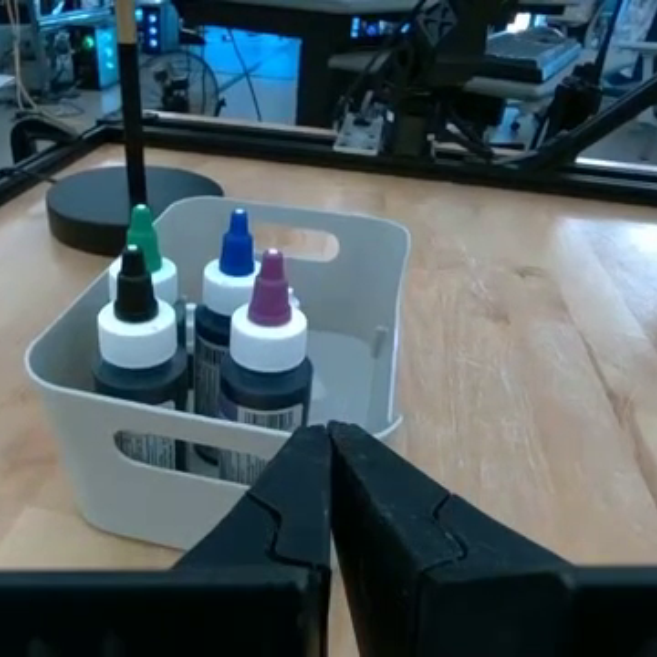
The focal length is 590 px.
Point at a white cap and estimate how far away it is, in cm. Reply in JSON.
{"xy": [139, 345], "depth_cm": 19.8}
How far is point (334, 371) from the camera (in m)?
0.35
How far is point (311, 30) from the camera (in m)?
1.03
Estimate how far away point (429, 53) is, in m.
0.60
